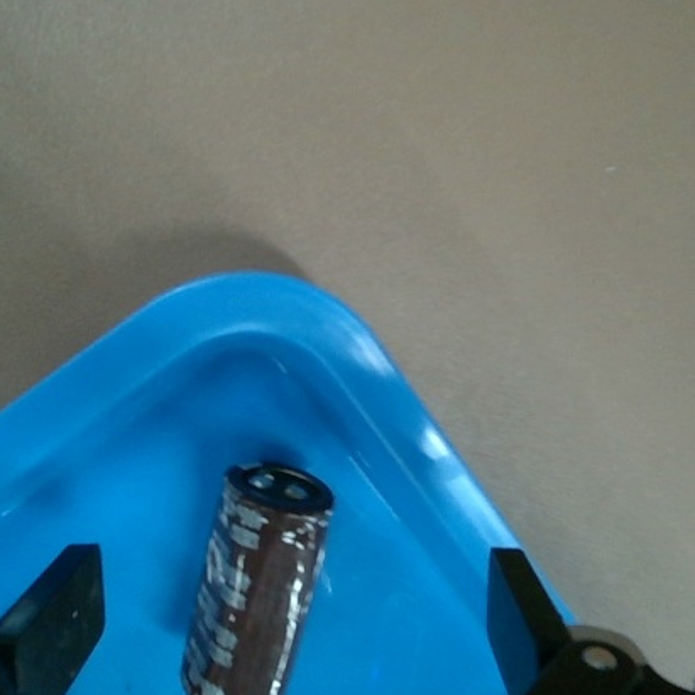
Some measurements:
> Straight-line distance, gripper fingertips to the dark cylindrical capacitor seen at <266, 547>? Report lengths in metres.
Distance from the claw tips to the dark cylindrical capacitor seen at <266, 547> is estimated at 0.015 metres.
